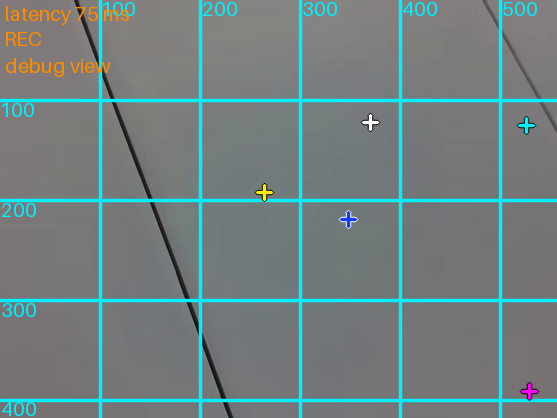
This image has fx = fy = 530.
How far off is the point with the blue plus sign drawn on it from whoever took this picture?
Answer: Around 45.7 centimetres.
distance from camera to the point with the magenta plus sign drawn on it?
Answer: Around 44.8 centimetres.
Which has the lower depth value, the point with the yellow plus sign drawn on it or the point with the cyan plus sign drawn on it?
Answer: The point with the yellow plus sign drawn on it.
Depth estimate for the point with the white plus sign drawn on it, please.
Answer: Around 49.1 centimetres.
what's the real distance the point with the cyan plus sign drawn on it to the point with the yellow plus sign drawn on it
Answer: Around 28.3 centimetres.
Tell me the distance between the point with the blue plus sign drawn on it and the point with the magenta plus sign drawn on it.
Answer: Around 20.9 centimetres.
